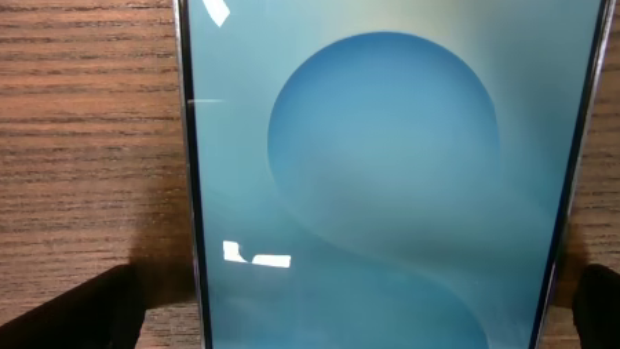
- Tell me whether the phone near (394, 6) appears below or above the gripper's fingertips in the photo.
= above
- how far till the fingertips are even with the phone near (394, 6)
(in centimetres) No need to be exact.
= 1
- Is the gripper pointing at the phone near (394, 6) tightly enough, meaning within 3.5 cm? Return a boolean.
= false
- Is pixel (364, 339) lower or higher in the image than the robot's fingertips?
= lower
